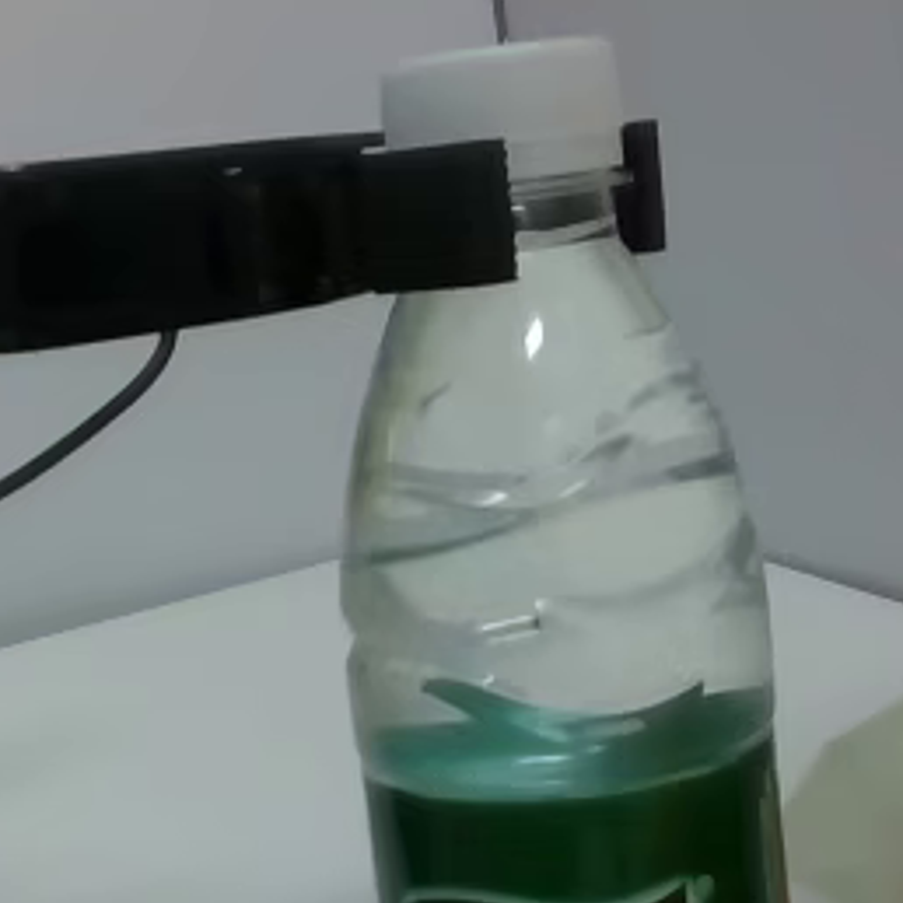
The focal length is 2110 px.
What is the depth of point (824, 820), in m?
0.465
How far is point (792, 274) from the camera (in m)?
0.766
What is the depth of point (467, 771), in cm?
30.0
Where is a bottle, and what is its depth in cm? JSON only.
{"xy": [561, 673], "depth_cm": 29.5}
